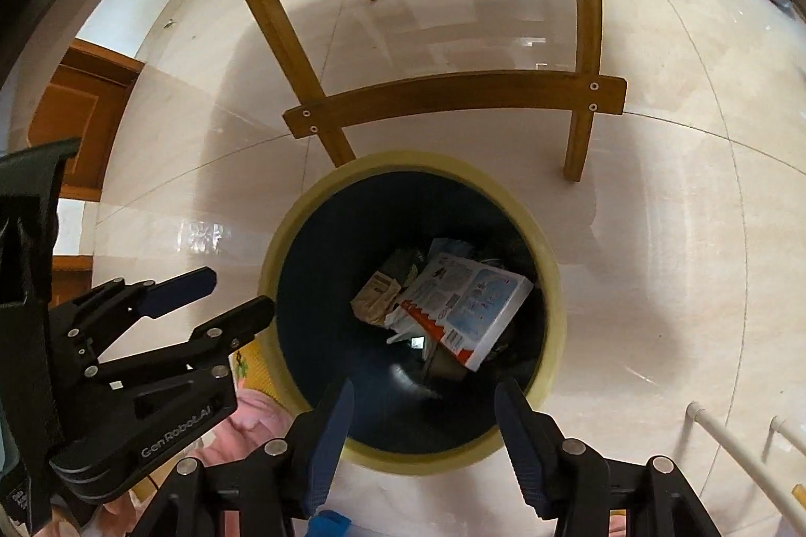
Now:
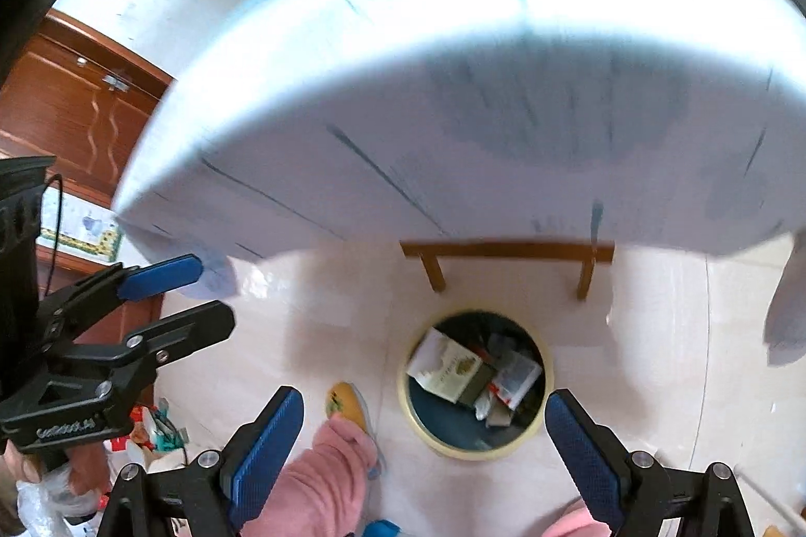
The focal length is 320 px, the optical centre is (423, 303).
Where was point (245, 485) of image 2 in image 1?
on the gripper
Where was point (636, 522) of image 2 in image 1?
on the gripper
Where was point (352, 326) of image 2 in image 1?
[252, 257]
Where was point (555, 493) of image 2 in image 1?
hidden
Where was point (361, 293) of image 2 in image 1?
[260, 211]
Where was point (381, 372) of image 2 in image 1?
hidden
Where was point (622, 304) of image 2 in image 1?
[631, 189]
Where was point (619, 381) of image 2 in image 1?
[637, 304]
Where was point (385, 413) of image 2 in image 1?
hidden
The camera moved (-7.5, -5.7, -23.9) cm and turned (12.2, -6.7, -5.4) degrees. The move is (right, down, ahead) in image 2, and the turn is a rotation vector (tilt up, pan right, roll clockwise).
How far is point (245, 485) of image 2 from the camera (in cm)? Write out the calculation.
In image 1: it moves with the camera, so can't triangulate
Depth ≈ 6.3 cm
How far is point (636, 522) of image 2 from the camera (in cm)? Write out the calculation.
In image 1: it moves with the camera, so can't triangulate
Depth ≈ 4.5 cm
